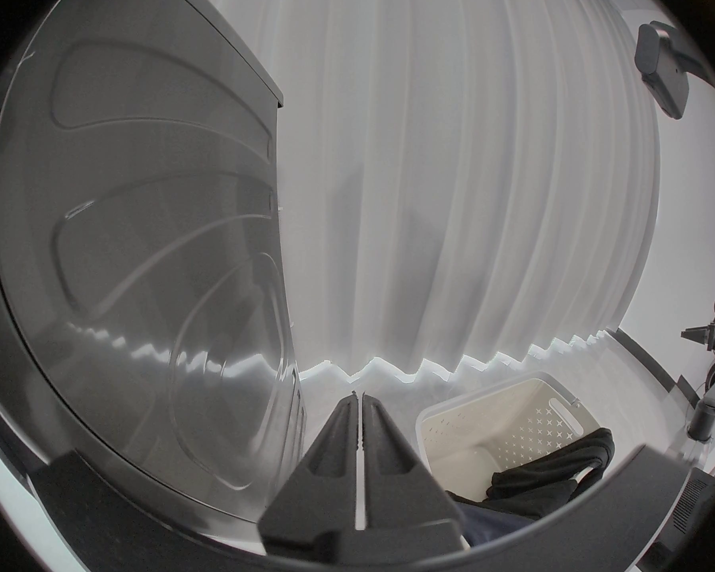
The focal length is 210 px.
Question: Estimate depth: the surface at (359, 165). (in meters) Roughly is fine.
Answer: 0.44 meters.

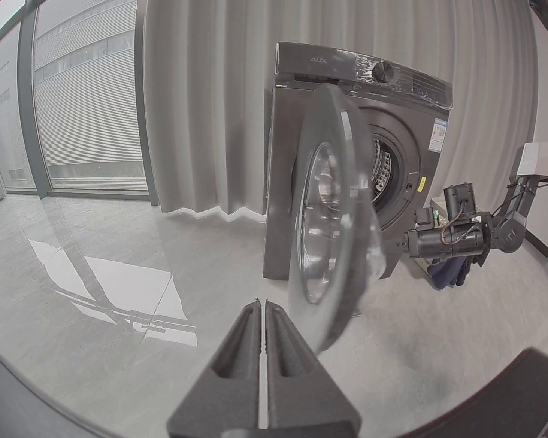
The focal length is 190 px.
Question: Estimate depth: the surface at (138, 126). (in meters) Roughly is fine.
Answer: 0.97 meters.

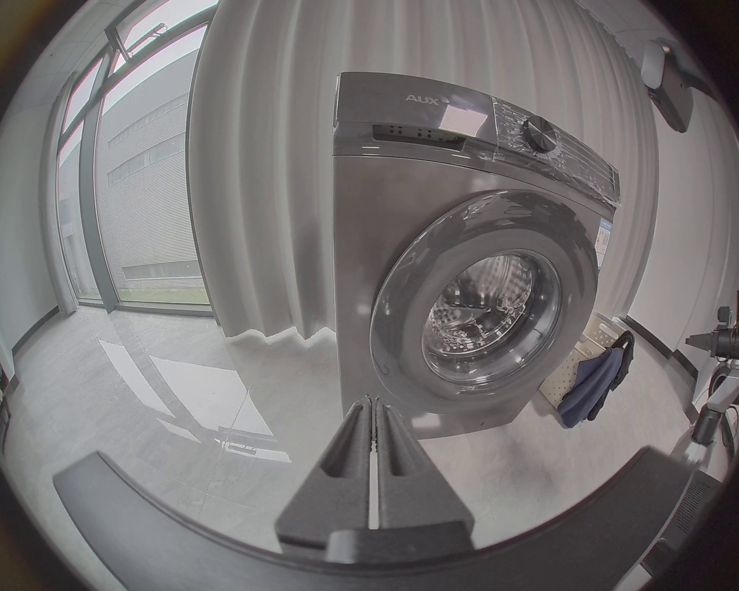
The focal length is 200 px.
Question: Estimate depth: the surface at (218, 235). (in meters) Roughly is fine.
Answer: 0.73 meters.

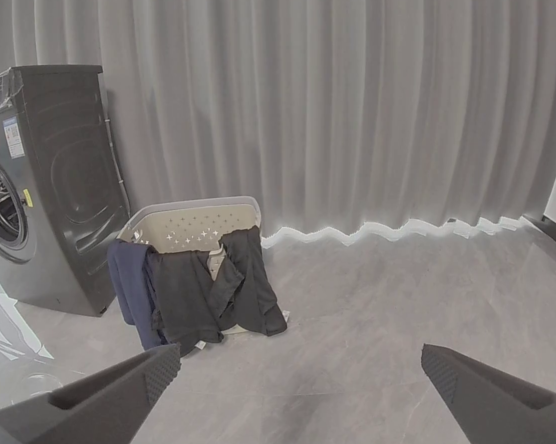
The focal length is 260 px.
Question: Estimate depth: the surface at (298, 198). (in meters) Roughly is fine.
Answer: 1.17 meters.

